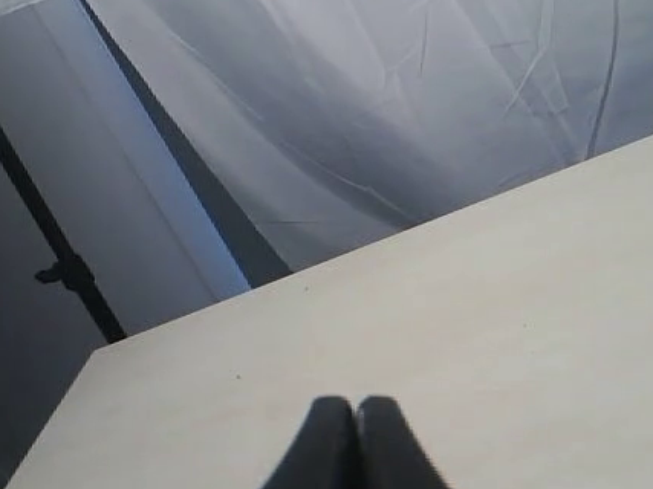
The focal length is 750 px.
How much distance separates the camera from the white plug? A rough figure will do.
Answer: not in view
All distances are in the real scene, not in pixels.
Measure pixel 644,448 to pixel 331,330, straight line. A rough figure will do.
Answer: 28 cm
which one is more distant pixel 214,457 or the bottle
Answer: not in frame
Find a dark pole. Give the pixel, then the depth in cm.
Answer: 16,178, 77 cm
